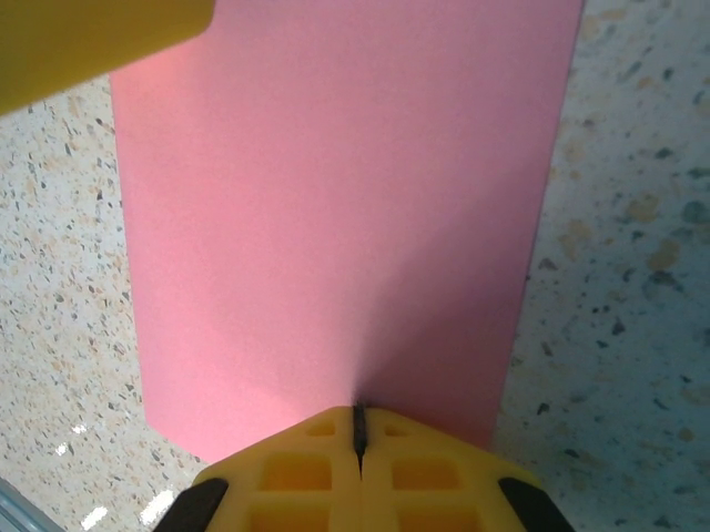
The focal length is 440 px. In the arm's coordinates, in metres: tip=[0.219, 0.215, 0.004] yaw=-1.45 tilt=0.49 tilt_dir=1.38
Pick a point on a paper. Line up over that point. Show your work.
Paper: at (333, 200)
Where the gripper would land: (365, 428)
Error right in the image ≈ -0.006 m
Error up in the image ≈ 0.049 m
Image right, in the arm's axes = (cos(yaw), sin(yaw)) = (cos(-1.45), sin(-1.45)) = (0.121, -0.993)
Image up, in the arm's axes = (-sin(yaw), cos(yaw)) = (0.993, 0.121)
Move = error right * image right + error up * image up = -0.006 * (0.121, -0.993) + 0.049 * (0.993, 0.121) = (0.048, 0.012) m
New position = tip + move = (0.219, 0.215) + (0.048, 0.012) = (0.267, 0.227) m
Length of the move = sqrt(0.048^2 + 0.012^2) = 0.049 m
Lined up before the move (within 0.02 m)? 0.049 >= 0.02, so no
